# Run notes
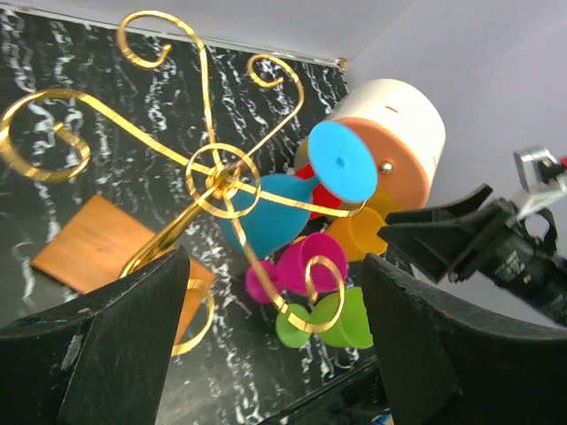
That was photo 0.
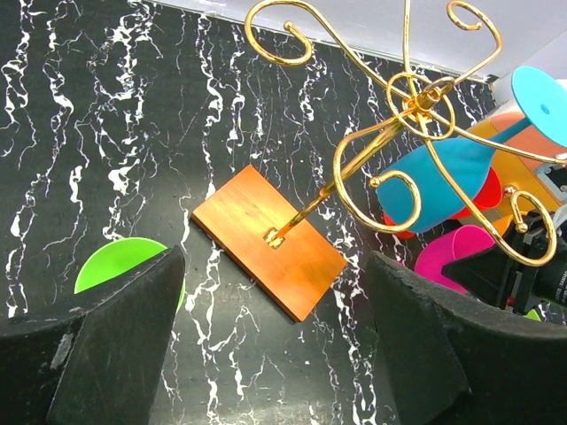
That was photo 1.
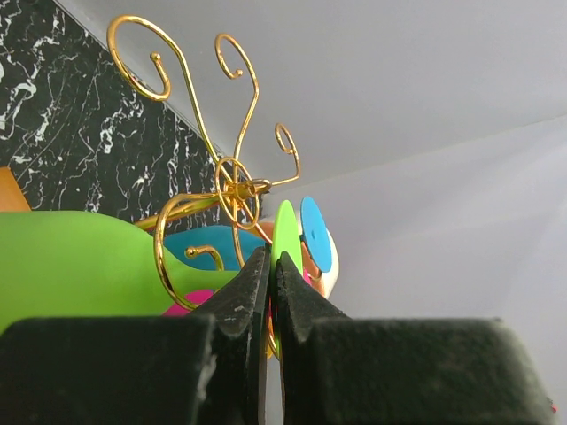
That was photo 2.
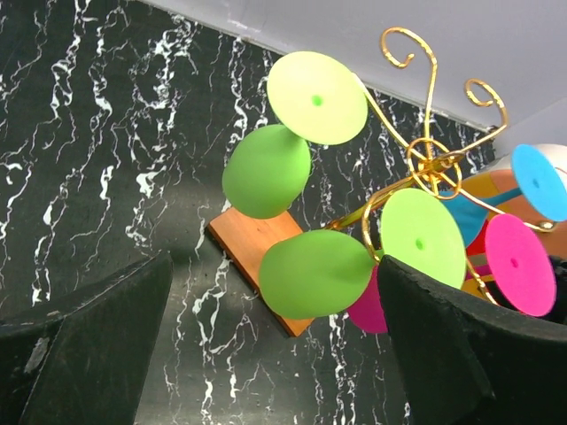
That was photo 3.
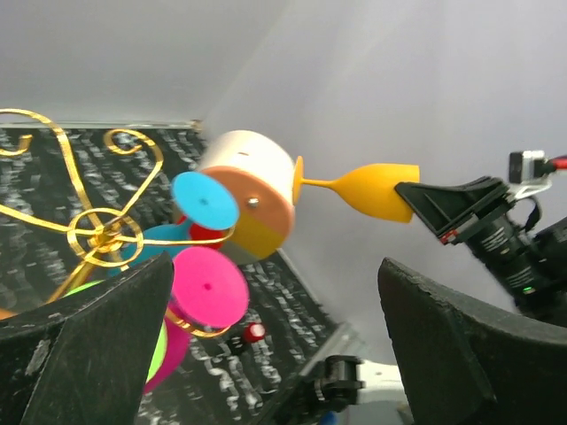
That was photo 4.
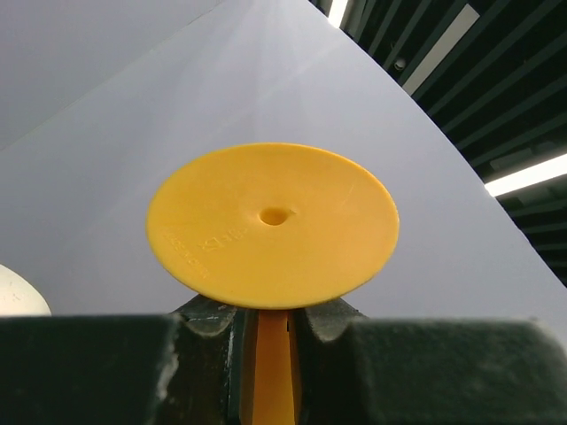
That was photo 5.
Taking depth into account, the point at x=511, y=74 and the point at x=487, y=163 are 63.1 cm apart.
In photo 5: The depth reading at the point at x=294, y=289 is 8.7 cm.
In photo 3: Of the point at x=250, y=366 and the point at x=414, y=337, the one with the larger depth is the point at x=250, y=366.
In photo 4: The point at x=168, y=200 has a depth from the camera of 80.3 cm.
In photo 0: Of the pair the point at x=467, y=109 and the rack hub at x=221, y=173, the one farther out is the point at x=467, y=109.
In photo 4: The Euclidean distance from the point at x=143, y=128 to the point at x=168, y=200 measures 23.4 cm.
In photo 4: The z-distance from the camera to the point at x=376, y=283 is 89.0 cm.
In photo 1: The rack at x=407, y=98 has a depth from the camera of 24.0 cm.
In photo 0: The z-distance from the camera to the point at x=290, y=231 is 35.2 cm.
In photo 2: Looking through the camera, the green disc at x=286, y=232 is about 15.7 cm away.
